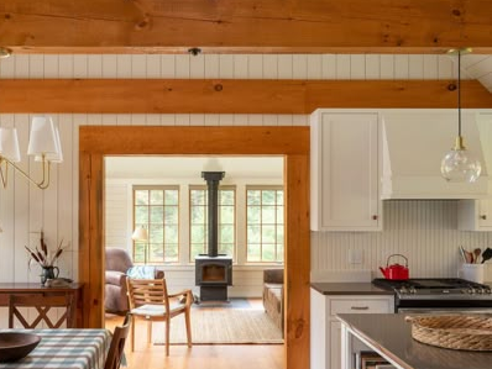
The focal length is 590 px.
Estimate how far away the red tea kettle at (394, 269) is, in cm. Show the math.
Edge pixels: (379, 268), (409, 269)
True size ≈ 24.5 cm
Size in the image = √((409 - 379)² + (269 - 268)²) = 30 px
Distance from the camera = focal length × true size / size in the image = 590 × 24.5 / 30 = 481.8 cm
